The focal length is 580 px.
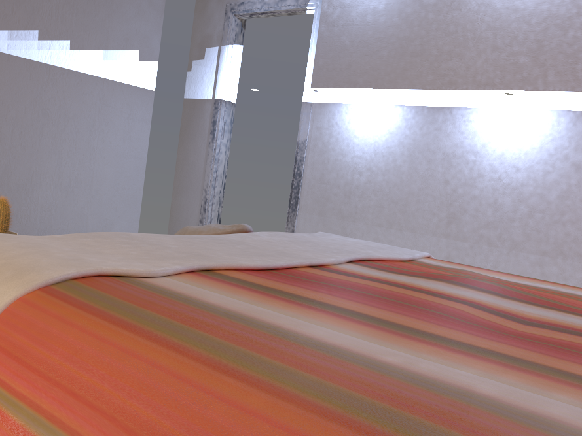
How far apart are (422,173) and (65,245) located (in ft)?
9.20

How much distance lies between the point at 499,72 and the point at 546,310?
2173mm

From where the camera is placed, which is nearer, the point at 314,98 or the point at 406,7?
the point at 406,7

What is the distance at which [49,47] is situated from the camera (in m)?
4.11

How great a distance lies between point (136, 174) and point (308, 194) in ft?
5.09

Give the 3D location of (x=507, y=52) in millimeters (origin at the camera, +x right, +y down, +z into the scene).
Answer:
(1205, -924, 3253)

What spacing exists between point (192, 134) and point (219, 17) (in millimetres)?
1024

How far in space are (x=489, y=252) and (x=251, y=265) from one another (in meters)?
2.44

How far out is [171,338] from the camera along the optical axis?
838 mm

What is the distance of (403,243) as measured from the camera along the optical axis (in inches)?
151

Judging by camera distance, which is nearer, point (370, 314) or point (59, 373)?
point (59, 373)

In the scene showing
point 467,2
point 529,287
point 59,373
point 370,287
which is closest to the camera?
point 59,373

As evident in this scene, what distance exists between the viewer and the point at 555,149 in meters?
3.30

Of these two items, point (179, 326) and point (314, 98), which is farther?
point (314, 98)

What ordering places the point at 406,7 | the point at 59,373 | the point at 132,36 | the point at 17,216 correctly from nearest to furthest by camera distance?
the point at 59,373, the point at 406,7, the point at 17,216, the point at 132,36

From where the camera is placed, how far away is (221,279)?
4.16 ft

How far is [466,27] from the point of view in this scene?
3.40 metres

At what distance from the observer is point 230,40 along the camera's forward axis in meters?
4.85

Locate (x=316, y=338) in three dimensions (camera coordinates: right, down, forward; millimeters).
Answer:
(39, 187, 898)

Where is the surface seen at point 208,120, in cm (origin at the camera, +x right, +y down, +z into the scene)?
(-71, -84, 498)

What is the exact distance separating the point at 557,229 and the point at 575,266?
0.72 ft

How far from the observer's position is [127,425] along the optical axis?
71 cm

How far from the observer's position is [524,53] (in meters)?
3.20
